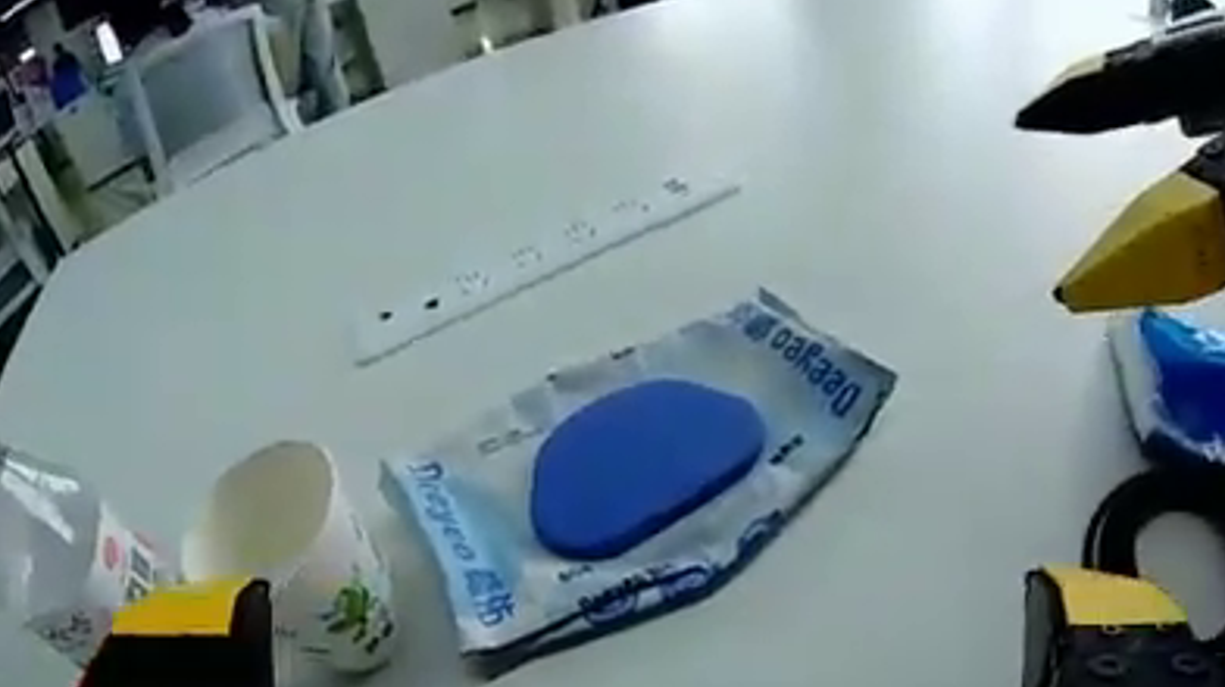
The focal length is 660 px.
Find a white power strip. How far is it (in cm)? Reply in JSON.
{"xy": [392, 326], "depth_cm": 41.3}
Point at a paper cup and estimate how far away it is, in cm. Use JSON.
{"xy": [282, 523], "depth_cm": 22.5}
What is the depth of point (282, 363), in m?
0.403
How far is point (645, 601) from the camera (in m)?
0.232
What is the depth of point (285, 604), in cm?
17.9
